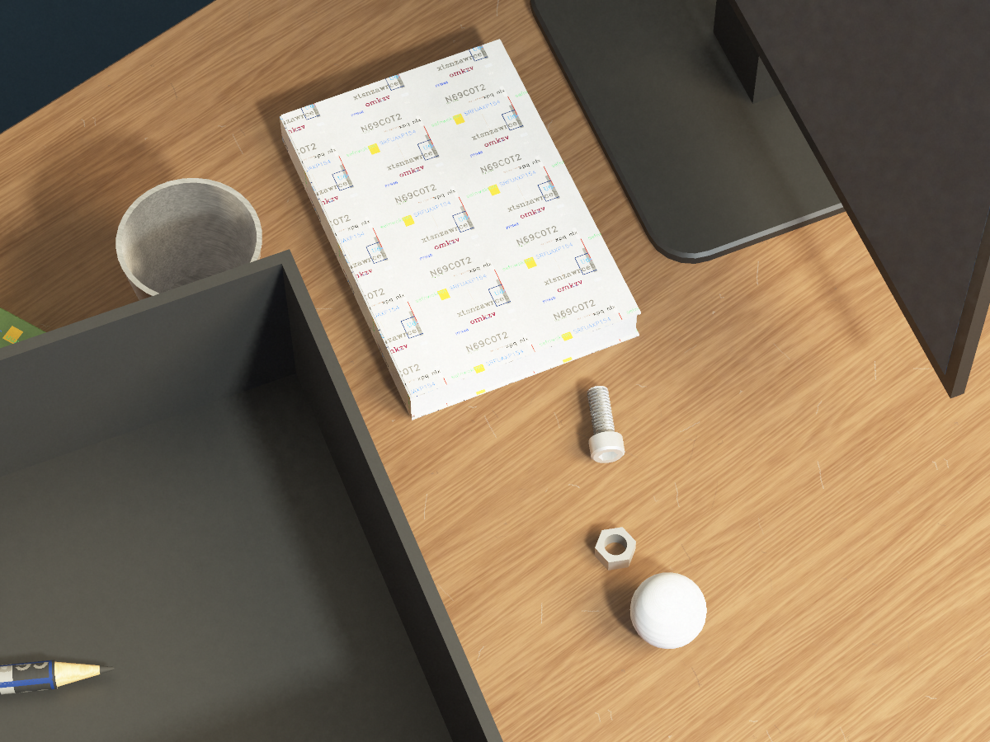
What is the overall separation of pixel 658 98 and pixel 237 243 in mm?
266

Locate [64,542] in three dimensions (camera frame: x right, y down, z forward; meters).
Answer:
(-0.230, 0.092, 1.566)

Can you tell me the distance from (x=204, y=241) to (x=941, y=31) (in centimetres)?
46.6

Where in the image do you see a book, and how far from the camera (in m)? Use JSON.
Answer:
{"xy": [459, 228], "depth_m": 1.634}

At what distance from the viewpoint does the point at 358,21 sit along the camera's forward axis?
1.73m

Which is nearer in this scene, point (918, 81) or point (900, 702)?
point (918, 81)

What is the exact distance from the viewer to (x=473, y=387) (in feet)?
5.27

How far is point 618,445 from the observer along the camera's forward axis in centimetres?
157.7

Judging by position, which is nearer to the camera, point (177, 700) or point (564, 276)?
point (177, 700)

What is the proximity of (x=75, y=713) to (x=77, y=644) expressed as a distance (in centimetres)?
3.9

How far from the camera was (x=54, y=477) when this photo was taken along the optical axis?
1584 mm

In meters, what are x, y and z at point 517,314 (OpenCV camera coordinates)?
(0.012, -0.031, 1.607)

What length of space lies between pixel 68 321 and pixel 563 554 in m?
0.31

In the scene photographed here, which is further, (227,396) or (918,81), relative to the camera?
(227,396)

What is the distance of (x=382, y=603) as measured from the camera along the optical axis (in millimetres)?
1547

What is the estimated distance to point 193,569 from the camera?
5.110 ft

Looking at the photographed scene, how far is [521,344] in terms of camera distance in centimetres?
159.8

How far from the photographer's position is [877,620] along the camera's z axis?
1.54m

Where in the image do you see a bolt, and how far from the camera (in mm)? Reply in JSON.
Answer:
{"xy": [603, 428], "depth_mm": 1585}
